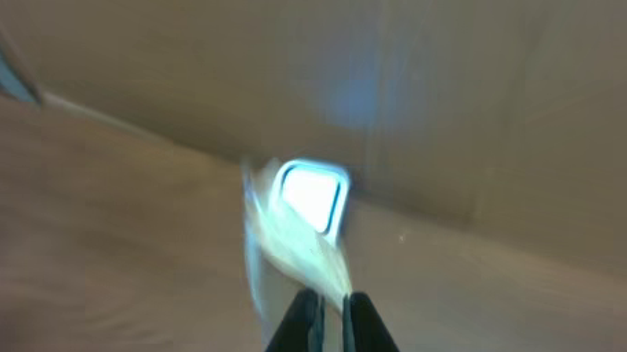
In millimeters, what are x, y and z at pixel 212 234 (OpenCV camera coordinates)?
(-128, 74, 589)

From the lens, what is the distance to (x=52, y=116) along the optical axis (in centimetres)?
75.1

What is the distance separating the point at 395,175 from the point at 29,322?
17.58 inches

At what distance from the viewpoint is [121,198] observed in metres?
0.63

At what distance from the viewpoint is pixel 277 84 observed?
20.93 inches

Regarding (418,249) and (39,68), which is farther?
(39,68)

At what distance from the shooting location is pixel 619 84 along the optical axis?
357 millimetres

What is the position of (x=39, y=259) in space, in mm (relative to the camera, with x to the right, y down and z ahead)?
(-333, 100, 573)

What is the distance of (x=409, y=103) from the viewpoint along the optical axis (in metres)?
0.47

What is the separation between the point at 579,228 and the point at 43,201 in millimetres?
688

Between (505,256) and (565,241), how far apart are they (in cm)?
7.3

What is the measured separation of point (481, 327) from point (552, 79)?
0.923 feet

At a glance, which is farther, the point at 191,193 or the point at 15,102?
the point at 15,102

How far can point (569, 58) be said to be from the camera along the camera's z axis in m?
0.36

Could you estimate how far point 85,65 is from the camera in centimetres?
67.4

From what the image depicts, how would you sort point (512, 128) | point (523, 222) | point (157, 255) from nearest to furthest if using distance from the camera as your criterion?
point (512, 128)
point (523, 222)
point (157, 255)

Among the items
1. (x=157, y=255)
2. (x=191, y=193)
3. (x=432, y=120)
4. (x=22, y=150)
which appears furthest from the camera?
(x=22, y=150)

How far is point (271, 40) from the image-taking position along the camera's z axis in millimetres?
486

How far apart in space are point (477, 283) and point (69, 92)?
688 millimetres

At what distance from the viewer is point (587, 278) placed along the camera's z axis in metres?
0.53

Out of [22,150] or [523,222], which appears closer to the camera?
[523,222]

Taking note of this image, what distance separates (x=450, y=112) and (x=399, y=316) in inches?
9.27

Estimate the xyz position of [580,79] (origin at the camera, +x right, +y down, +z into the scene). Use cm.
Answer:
(23.4, -8.4, 36.8)
